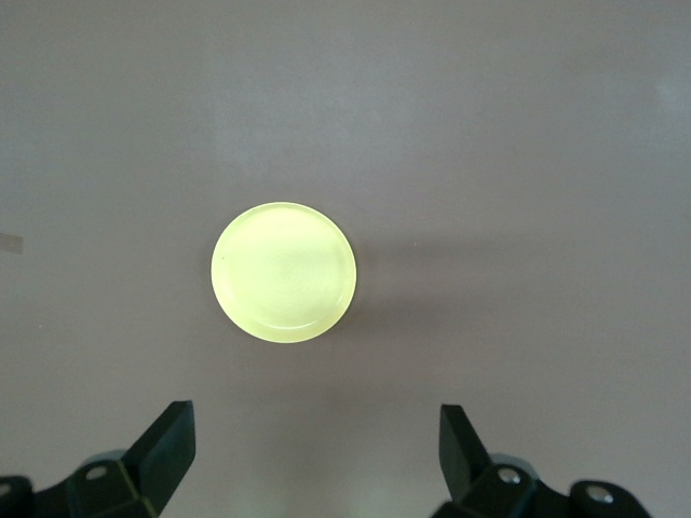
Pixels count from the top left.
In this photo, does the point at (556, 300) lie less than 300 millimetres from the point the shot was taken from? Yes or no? No
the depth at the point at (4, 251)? 54.5 centimetres
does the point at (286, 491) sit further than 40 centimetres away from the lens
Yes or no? Yes
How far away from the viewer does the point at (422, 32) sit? 49.6 centimetres
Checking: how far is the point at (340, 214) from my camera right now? 53.7 centimetres
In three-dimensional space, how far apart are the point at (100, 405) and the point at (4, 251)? 24.3 centimetres
